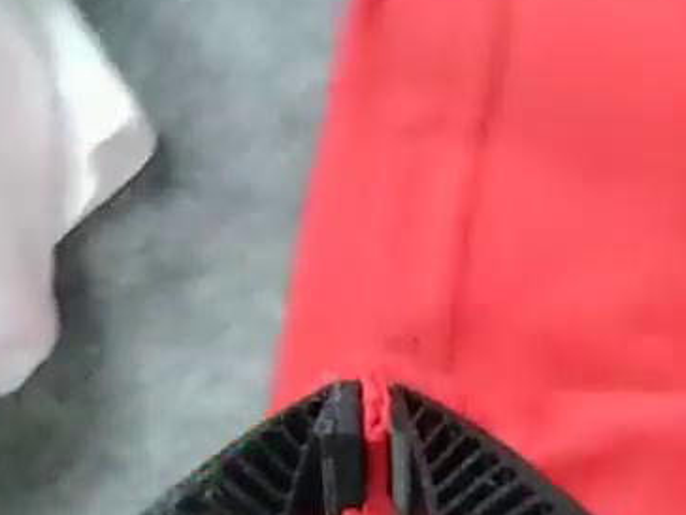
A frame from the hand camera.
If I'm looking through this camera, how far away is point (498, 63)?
That's 150 millimetres.
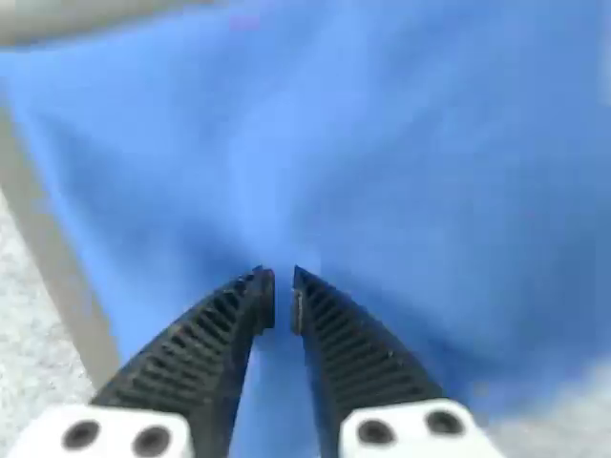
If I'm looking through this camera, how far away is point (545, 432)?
That's 201 millimetres.
